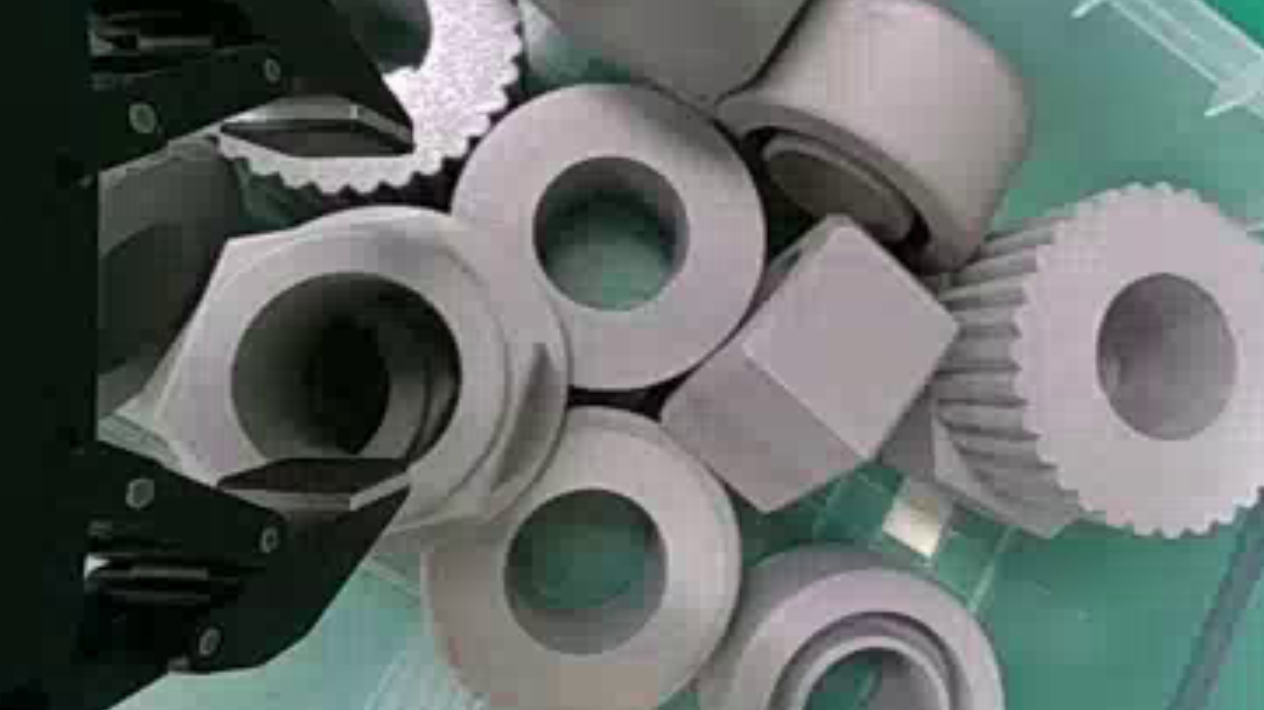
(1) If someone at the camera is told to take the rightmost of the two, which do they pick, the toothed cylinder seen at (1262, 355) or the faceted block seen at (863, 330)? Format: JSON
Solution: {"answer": "the toothed cylinder"}
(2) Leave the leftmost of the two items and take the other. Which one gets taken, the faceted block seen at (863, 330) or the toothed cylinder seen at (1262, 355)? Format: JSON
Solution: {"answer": "the toothed cylinder"}
